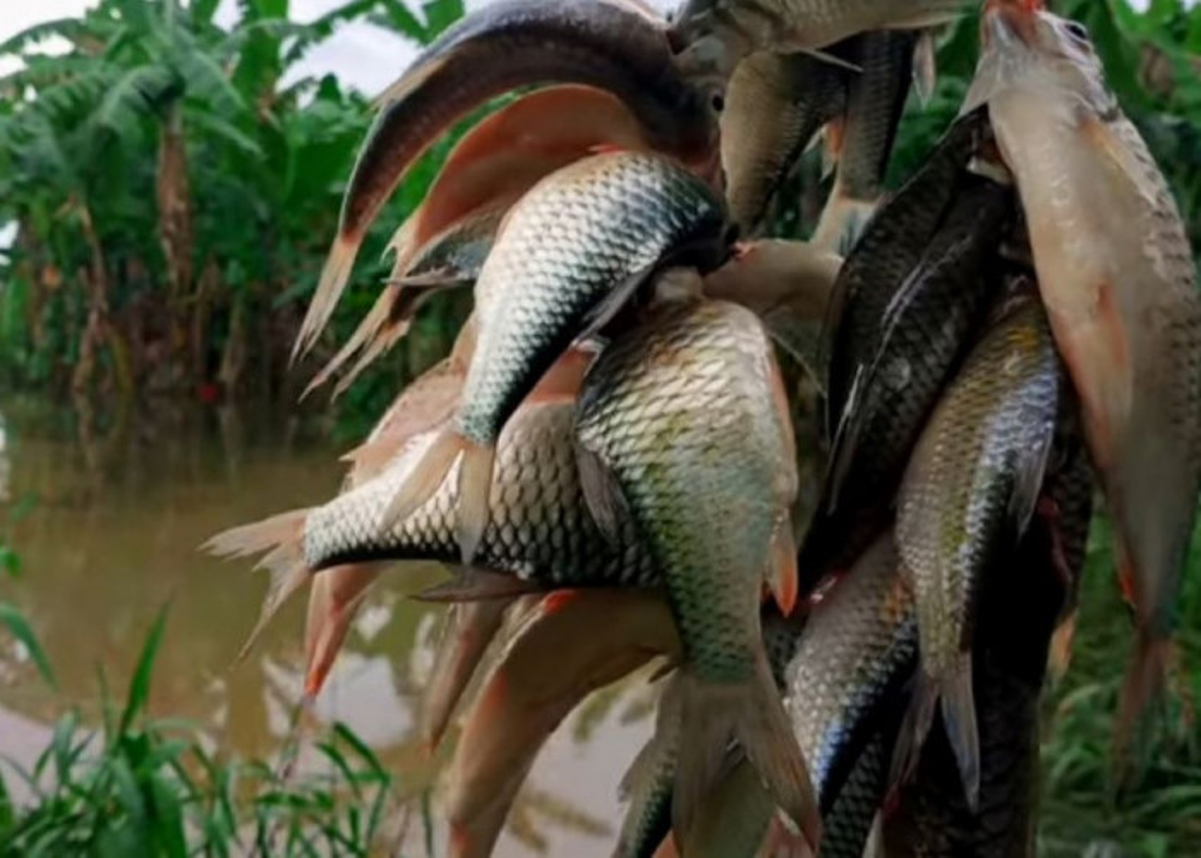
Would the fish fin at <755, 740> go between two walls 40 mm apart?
No
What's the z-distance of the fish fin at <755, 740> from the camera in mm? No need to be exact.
About 990 mm
